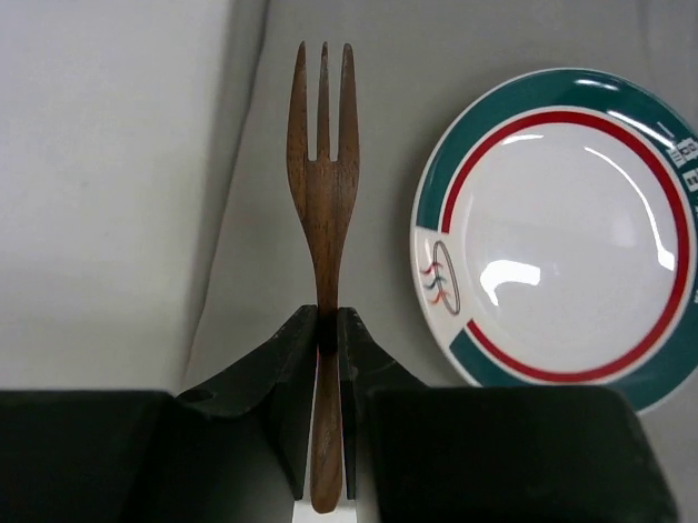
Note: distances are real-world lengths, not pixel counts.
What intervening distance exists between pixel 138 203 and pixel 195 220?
30mm

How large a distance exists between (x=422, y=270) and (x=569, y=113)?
0.422 ft

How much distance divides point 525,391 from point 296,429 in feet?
0.248

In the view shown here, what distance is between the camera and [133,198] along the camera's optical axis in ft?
0.757

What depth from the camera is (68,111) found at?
0.748ft

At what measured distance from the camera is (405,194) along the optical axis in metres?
0.241

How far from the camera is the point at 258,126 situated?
22.3 cm

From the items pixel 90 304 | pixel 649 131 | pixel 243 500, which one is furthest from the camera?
pixel 649 131

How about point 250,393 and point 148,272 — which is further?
point 148,272

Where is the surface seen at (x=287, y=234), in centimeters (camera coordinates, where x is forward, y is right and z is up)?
(22.6, -3.2, 1.4)

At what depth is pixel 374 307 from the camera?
0.237 meters

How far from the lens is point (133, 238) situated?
9.05 inches

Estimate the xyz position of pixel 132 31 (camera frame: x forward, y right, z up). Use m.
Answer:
(0.234, -0.117, 0.124)

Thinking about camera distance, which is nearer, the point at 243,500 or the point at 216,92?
the point at 243,500

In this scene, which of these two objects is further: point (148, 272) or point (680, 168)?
point (680, 168)

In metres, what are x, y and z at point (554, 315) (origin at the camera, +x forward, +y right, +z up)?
(0.250, 0.119, -0.032)

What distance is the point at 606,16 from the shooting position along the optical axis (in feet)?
0.857

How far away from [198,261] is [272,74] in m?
0.105

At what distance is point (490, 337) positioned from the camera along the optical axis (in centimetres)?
24.1

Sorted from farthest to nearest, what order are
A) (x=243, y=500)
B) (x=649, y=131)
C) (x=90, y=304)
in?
(x=649, y=131) → (x=90, y=304) → (x=243, y=500)

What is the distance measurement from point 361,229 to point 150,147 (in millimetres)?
122

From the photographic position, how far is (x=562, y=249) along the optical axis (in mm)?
252
